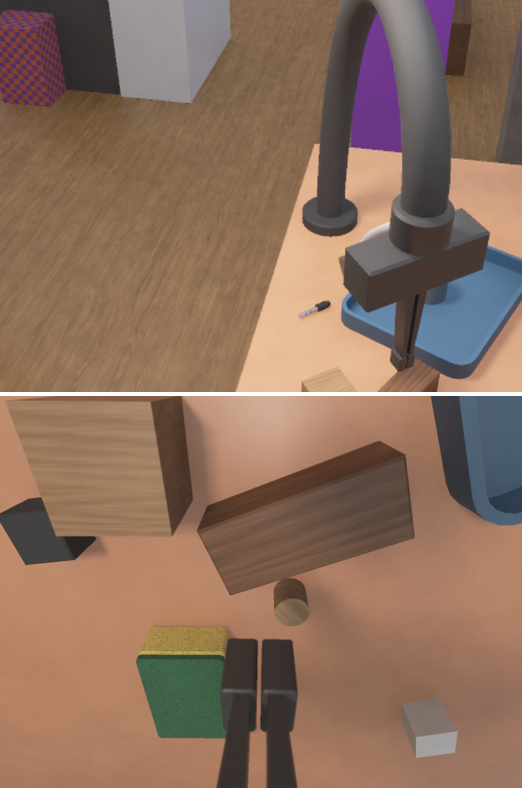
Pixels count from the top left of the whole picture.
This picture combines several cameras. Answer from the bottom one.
Query: Can you tell how far the cylinder at 290,602 is from the camera?
[A] 80.0 cm
[B] 39.2 cm
[C] 19.2 cm
Result: C
Query: For this photo, is the sponge at 185,680 or the cube at 39,535 closer to the camera?
[A] the cube
[B] the sponge
Result: A
Query: Figure out whether the surface at 486,454 or the surface at 122,431 is nearer the camera.
[A] the surface at 122,431
[B] the surface at 486,454
Result: A
Query: Could you check which is nearer to the camera, the surface at 507,621 or the surface at 59,450?
[A] the surface at 507,621
[B] the surface at 59,450
Result: B
Query: What depth would a depth sensor at the camera report for the block at 310,518?
[A] 14.6 cm
[B] 76.0 cm
[C] 43.9 cm
[D] 25.3 cm
Result: A
Query: Which is further off, the surface at 154,582 or the surface at 293,404?
[A] the surface at 293,404
[B] the surface at 154,582
Result: B
Query: Tell me how far into the scene the surface at 143,493 sits, measured from the camera.
[A] 6.2 cm
[B] 12.8 cm
[C] 3.0 cm
Result: B
